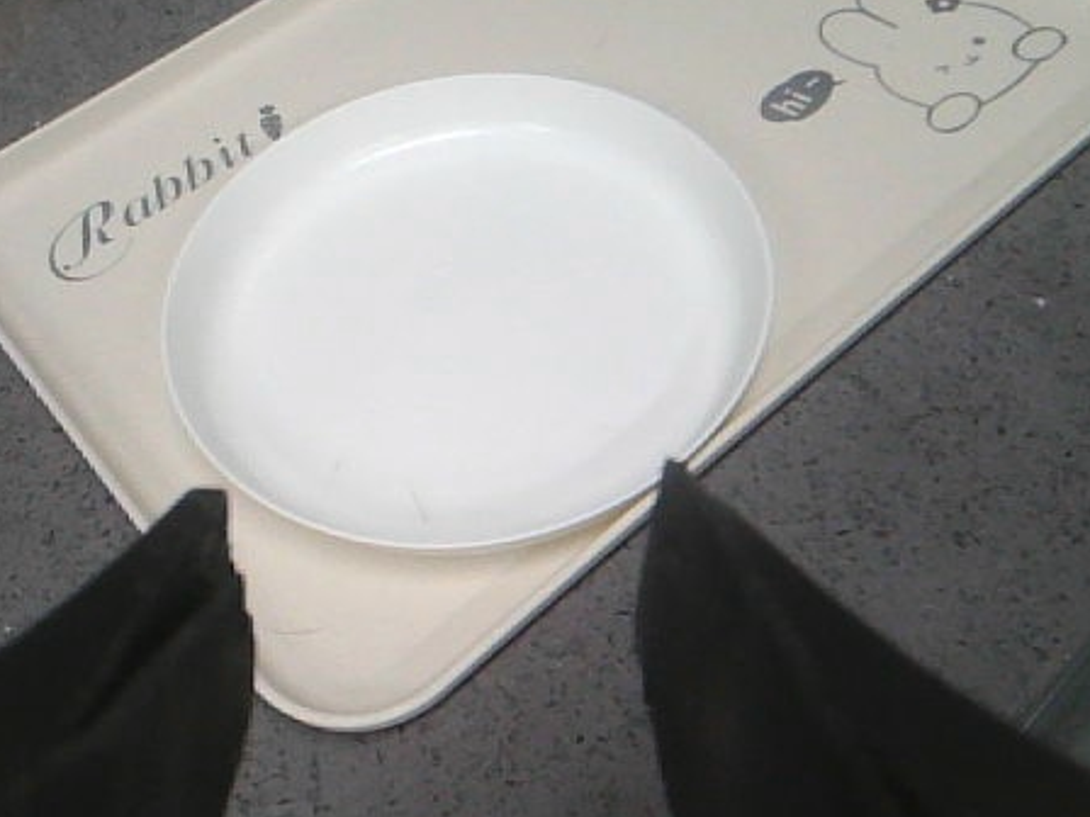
1. Measured horizontally, which side edge of the photo is a shorter distance from the tray located at x=894, y=52: right or left?
right
2. Is the tray located at x=894, y=52 farther from the left or right edge of the photo?
left
